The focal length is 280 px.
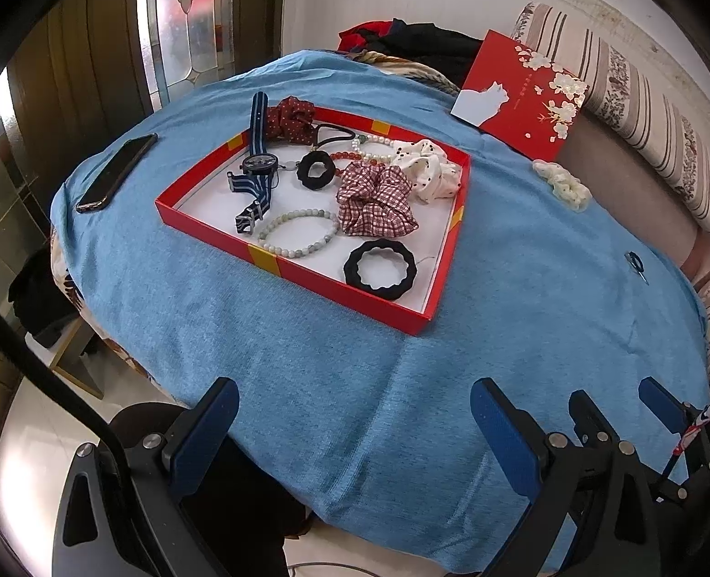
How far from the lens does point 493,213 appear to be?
12.01 inches

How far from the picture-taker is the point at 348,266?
215 millimetres

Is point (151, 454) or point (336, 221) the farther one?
point (336, 221)

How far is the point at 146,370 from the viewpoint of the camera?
180 mm

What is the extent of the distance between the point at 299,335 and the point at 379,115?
0.40 meters

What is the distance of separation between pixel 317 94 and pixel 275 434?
554mm

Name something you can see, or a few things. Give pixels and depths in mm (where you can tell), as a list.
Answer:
- checked scrunchie [376, 205]: 231 mm
- cream scrunchie [564, 186]: 364 mm
- white dotted scrunchie [433, 170]: 254 mm
- red tray [210, 228]: 201 mm
- small blue clip [634, 262]
- black scalloped hair ring [380, 269]

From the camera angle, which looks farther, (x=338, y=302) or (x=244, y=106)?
(x=244, y=106)

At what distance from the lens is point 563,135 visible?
1.254 ft

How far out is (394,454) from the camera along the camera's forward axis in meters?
0.16

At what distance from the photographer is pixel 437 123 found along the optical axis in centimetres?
43.6

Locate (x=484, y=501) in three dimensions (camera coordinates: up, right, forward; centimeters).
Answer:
(-14.9, 9.2, 14.0)

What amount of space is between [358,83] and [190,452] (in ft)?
2.17

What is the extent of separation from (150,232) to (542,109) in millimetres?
665

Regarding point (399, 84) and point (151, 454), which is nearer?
point (151, 454)

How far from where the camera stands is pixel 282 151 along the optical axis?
307 millimetres

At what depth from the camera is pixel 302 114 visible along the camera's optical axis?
12.02 inches

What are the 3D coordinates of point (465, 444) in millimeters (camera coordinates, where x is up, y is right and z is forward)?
(-107, 77, 162)
